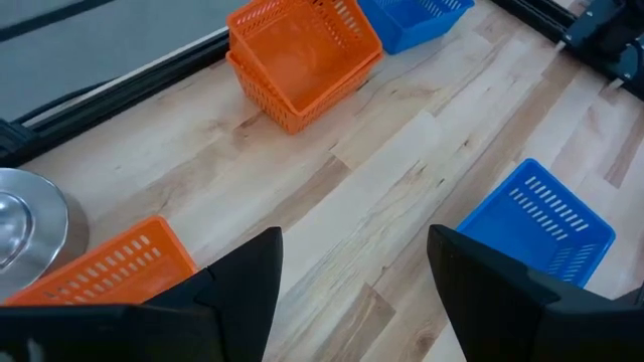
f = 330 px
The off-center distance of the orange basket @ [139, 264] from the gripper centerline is 175 mm left.
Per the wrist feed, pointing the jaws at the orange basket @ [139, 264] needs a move down.
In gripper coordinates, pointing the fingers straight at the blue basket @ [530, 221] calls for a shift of 232 mm right and 116 mm down.
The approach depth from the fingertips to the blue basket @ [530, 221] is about 248 mm.
